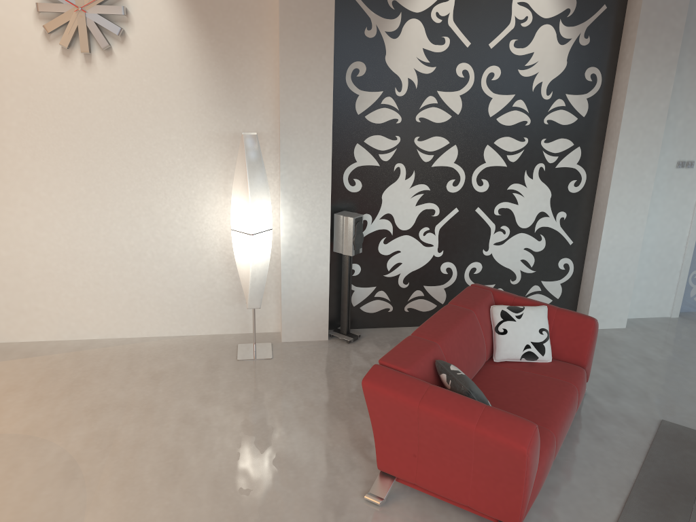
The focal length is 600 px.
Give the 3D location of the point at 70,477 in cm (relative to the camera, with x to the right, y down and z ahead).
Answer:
(-160, 125, 347)

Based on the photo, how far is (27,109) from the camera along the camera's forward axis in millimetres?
4458

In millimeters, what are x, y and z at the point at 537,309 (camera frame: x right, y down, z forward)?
(1322, 338, 4194)

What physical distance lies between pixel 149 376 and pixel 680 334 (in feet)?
15.3

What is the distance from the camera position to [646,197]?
5.23m

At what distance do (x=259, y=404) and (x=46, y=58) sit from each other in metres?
2.93

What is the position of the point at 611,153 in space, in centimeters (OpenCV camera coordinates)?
(224, -91, 512)

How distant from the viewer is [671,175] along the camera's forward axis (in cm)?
541

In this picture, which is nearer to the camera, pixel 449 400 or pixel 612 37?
pixel 449 400

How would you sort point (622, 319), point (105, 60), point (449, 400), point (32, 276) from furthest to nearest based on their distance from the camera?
point (622, 319), point (32, 276), point (105, 60), point (449, 400)

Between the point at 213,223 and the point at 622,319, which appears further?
the point at 622,319

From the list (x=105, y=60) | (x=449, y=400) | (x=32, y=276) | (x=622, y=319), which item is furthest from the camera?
(x=622, y=319)

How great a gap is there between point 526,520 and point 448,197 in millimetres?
2738

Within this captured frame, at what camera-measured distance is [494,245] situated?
17.7 ft

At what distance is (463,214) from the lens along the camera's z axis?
5241 millimetres

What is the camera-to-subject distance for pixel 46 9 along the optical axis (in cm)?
421

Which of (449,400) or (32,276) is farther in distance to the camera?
(32,276)

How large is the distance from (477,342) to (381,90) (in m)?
2.14

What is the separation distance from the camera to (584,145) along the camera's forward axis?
5195mm

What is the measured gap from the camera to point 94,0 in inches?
166

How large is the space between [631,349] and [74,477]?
4.43 m

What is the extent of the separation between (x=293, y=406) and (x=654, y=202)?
375 cm

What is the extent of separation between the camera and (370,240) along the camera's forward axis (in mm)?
5192
